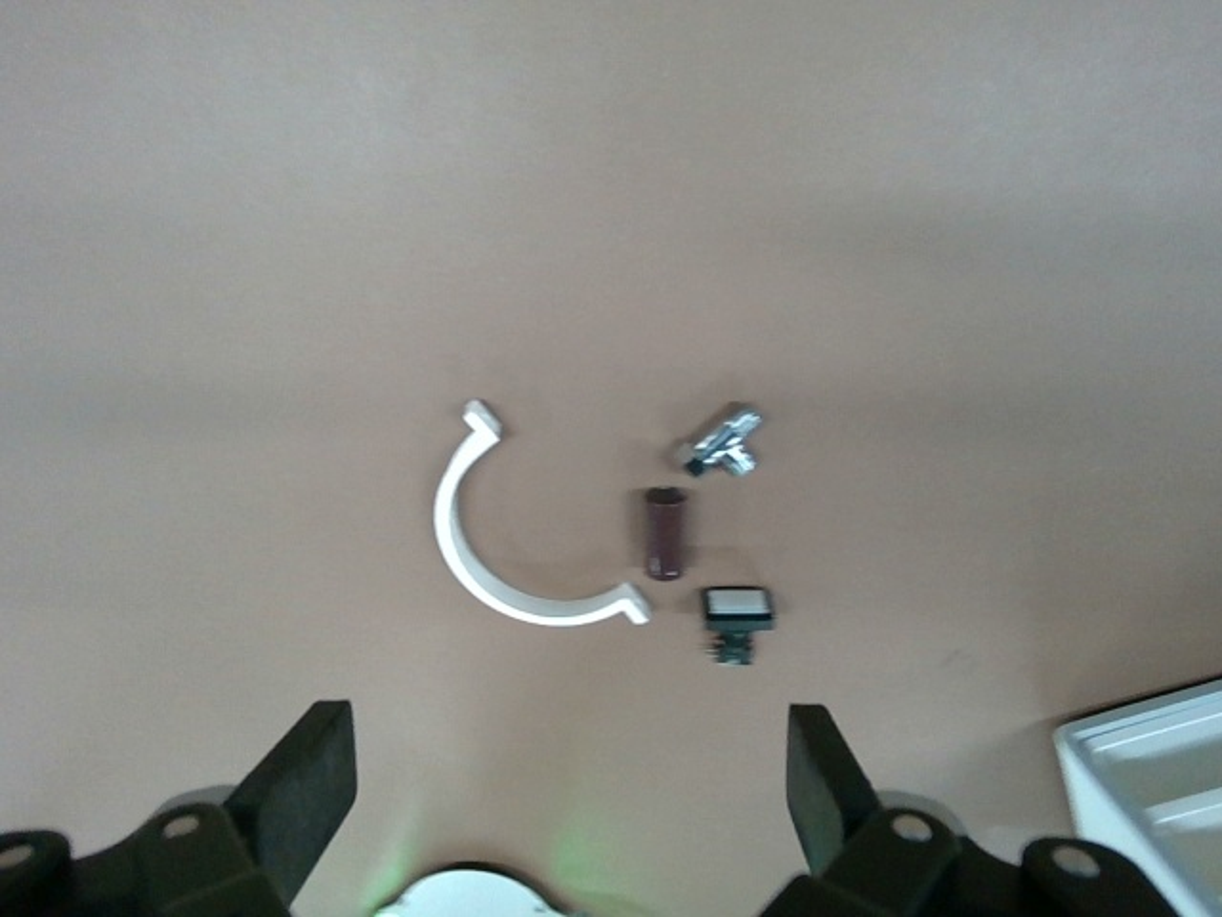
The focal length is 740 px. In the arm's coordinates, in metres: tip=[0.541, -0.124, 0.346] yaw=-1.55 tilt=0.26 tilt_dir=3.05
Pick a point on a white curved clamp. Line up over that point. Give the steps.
White curved clamp: at (621, 600)
Spot straight below the gripper: (615, 378)
Error right in the picture ≈ 0.002 m
Error up in the picture ≈ -0.163 m
Picture right, in the arm's axes = (cos(yaw), sin(yaw)) = (cos(-1.55), sin(-1.55)) = (0.021, -1.000)
Picture up, in the arm's axes = (-sin(yaw), cos(yaw)) = (1.000, 0.021)
Move = error right × picture right + error up × picture up = 0.002 × (0.021, -1.000) + (-0.163) × (1.000, 0.021) = (-0.163, -0.005) m
Target = tip + move = (0.541, -0.124) + (-0.163, -0.005) = (0.378, -0.129) m
Length of the move = √((-0.163)² + (-0.005)²) = 0.163 m
Lined up to begin with (within 0.02 m)? 0.163 ≥ 0.02, so no
